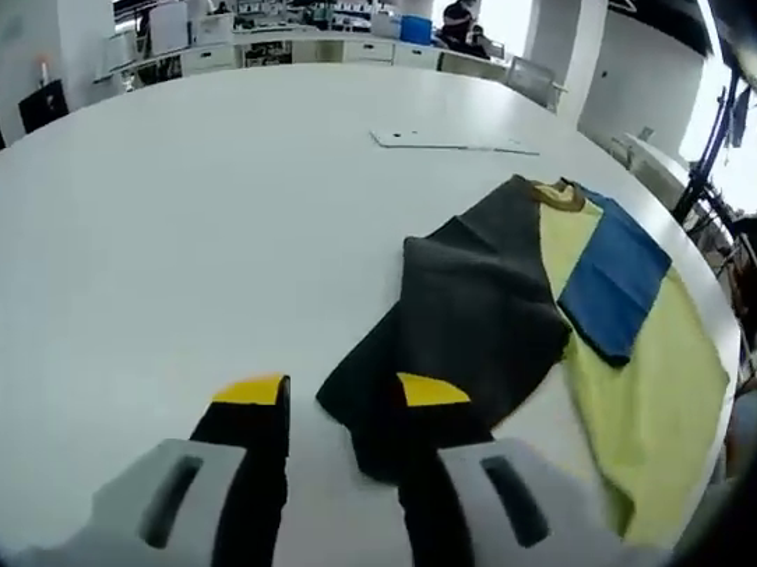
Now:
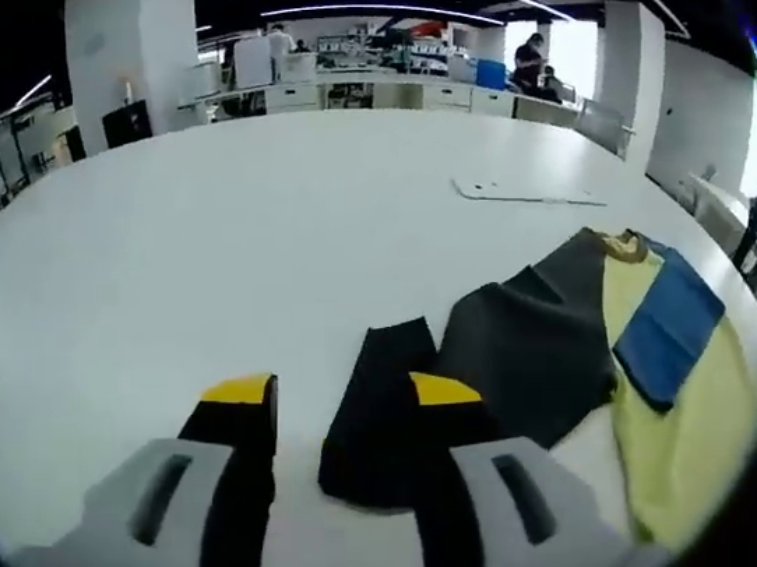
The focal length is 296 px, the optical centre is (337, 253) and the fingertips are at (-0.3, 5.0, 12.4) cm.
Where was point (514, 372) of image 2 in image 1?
[459, 331]
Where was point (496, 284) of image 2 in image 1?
[419, 238]
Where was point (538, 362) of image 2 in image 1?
[478, 321]
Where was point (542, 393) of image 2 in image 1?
[488, 355]
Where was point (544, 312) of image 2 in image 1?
[478, 265]
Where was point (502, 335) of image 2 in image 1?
[436, 292]
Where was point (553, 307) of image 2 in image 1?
[488, 260]
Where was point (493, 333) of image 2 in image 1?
[422, 292]
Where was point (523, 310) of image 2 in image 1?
[455, 264]
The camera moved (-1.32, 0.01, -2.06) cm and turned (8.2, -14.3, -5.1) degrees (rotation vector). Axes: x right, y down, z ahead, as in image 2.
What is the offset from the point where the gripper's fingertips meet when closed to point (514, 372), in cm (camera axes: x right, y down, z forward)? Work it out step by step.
Match in image 1: (459, 331)
Lens distortion: too large to triangulate
Depth ≈ 14.8 cm
Right of the camera ≈ 10.9 cm
Down from the camera ≈ 7.4 cm
From the fingertips = (right, down, depth) − fingertips = (10.9, 7.4, 14.8) − (-0.3, 5.0, 12.4) = (11.2, 2.4, 2.4) cm
If I closed now, would that point be between the fingertips? no
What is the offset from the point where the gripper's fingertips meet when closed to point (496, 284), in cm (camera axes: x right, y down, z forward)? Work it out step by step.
Match in image 1: (419, 238)
Lens distortion: too large to triangulate
Depth ≈ 21.1 cm
Right of the camera ≈ 12.7 cm
Down from the camera ≈ 2.5 cm
From the fingertips = (right, down, depth) − fingertips = (12.7, 2.5, 21.1) − (-0.3, 5.0, 12.4) = (13.0, -2.5, 8.7) cm
If I closed now, would that point be between the fingertips? no
